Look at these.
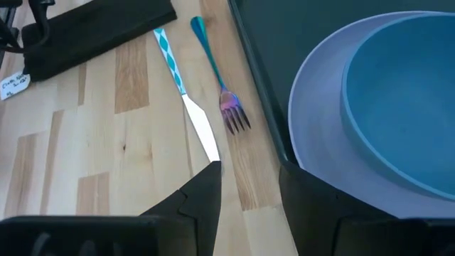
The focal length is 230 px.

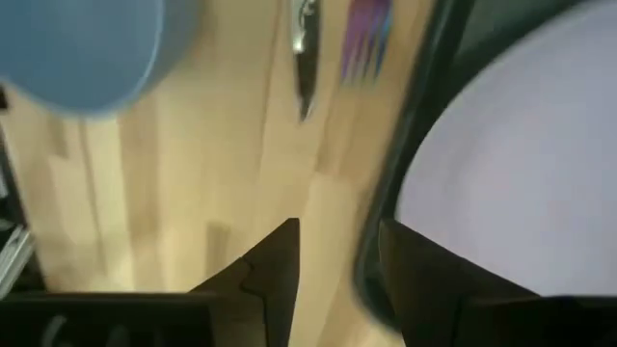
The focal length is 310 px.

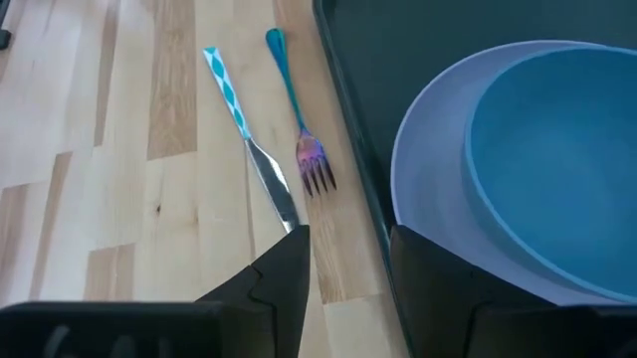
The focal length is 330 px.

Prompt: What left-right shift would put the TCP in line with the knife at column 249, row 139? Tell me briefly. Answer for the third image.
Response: 0.074 m to the left or so.

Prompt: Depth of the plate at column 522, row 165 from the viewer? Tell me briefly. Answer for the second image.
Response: About 0.195 m.

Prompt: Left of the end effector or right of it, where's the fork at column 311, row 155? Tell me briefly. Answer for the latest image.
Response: Left.

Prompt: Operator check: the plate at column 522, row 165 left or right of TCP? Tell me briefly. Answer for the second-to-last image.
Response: Easy: right.

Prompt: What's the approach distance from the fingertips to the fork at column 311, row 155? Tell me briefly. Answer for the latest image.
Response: Estimated 0.171 m.

